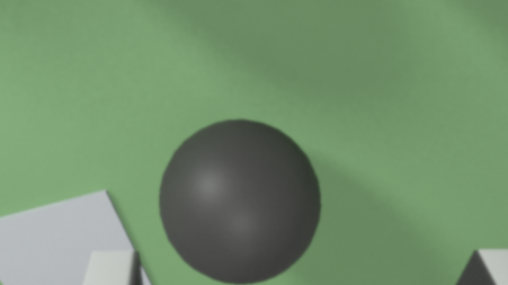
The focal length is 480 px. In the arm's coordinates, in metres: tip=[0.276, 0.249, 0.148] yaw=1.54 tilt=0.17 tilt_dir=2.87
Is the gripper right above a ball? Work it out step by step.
Ball: at (240, 202)
Going straight down, the gripper lands at: (250, 86)
Error right in the image ≈ -0.010 m
Error up in the image ≈ -0.016 m
Image right, in the arm's axes = (cos(yaw), sin(yaw)) = (cos(1.54), sin(1.54)) = (0.031, 1.000)
Image up, in the arm's axes = (-sin(yaw), cos(yaw)) = (-1.000, 0.031)
Move = error right × image right + error up × image up = -0.010 × (0.031, 1.000) + (-0.016) × (-1.000, 0.031) = (0.016, -0.010) m
Goal = tip + move = (0.276, 0.249) + (0.016, -0.010) = (0.292, 0.239) m
Length of the move = √(0.016² + (-0.010)²) = 0.019 m
Lined up (within 0.02 m)? 0.019 < 0.02, so yes
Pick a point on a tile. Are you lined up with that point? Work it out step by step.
Tile: at (52, 251)
Going straight down, the gripper lands at: (250, 86)
Error right in the image ≈ -0.098 m
Error up in the image ≈ -0.092 m
Image right, in the arm's axes = (cos(yaw), sin(yaw)) = (cos(1.54), sin(1.54)) = (0.031, 1.000)
Image up, in the arm's axes = (-sin(yaw), cos(yaw)) = (-1.000, 0.031)
Move = error right × image right + error up × image up = -0.098 × (0.031, 1.000) + (-0.092) × (-1.000, 0.031) = (0.089, -0.101) m
Goal = tip + move = (0.276, 0.249) + (0.089, -0.101) = (0.365, 0.148) m
Length of the move = √(0.089² + (-0.101)²) = 0.135 m
Lined up (within 0.02 m)? 0.135 ≥ 0.02, so no
